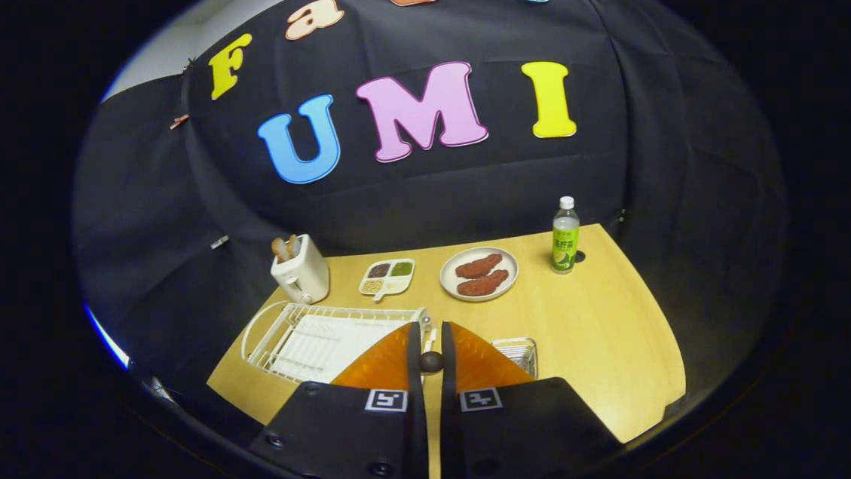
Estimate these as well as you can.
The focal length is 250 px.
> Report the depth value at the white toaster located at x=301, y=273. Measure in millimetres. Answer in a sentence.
The distance between the lens and the white toaster located at x=301, y=273 is 596 millimetres.
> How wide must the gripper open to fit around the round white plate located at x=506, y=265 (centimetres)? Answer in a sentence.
The round white plate located at x=506, y=265 measures 20.2 centimetres across.
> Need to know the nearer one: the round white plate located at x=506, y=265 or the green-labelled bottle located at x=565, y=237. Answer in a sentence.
The round white plate located at x=506, y=265 and the green-labelled bottle located at x=565, y=237 differ in depth, and the closer of them is the green-labelled bottle.
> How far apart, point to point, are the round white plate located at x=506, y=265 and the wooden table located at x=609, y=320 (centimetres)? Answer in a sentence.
The direct distance between the round white plate located at x=506, y=265 and the wooden table located at x=609, y=320 works out to 31.1 centimetres.
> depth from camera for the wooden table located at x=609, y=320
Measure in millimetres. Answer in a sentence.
The depth of the wooden table located at x=609, y=320 is 374 millimetres.
